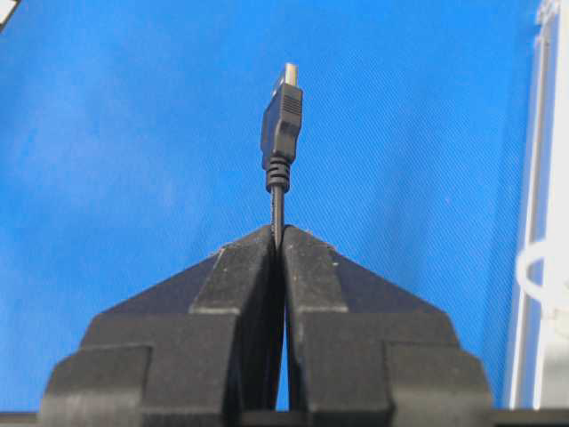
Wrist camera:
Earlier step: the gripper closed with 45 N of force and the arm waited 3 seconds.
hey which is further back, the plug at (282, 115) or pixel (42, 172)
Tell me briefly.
Pixel (42, 172).
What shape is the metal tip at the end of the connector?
The metal tip is small and roughly rectangular.
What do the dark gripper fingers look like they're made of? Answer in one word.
Plastic
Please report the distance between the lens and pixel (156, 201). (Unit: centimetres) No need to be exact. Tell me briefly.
24 cm, roughly.
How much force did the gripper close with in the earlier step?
45 N
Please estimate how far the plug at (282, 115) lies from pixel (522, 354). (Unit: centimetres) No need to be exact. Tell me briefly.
Looks like 12 cm.
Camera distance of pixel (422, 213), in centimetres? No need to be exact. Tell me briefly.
24 cm or so.
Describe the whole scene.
Two dark gripper fingers come up from the bottom of the view and hold a black cable with a connector on its end pointing away from the camera. Behind it is a plain blue surface, with a white object and a clear or pale strip along the right edge.
